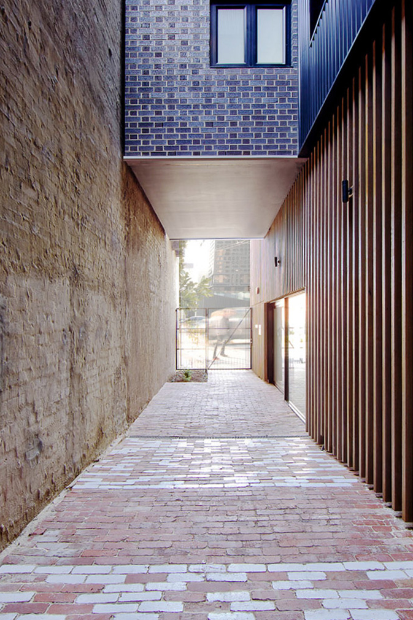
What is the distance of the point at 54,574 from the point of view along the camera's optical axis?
252 cm

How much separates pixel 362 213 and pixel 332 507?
253 centimetres

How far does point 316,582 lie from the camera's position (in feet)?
7.81

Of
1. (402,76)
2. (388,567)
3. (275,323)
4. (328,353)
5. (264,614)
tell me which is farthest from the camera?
(275,323)

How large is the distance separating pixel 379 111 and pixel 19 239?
9.92 ft

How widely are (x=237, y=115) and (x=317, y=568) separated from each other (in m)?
5.48

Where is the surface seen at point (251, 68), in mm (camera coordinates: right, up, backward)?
(606, 3229, -6198)

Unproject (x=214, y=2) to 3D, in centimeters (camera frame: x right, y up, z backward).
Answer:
(11, 419, -636)

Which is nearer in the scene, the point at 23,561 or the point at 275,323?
the point at 23,561

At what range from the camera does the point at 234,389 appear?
10.8 meters

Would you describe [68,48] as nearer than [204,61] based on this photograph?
Yes

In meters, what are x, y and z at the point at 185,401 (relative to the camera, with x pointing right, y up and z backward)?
(-0.43, -1.85, -9.14)

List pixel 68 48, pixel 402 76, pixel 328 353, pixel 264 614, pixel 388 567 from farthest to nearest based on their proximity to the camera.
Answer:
pixel 328 353
pixel 68 48
pixel 402 76
pixel 388 567
pixel 264 614

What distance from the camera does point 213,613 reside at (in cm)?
215

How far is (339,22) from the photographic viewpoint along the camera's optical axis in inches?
178

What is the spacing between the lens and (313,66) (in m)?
5.50

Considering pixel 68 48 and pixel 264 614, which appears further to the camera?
pixel 68 48

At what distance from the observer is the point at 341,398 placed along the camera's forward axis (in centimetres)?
474

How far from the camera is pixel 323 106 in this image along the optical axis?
16.3 feet

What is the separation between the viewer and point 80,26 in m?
4.51

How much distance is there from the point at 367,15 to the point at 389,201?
1.51m

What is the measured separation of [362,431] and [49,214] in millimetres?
3278

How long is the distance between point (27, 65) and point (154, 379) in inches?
294
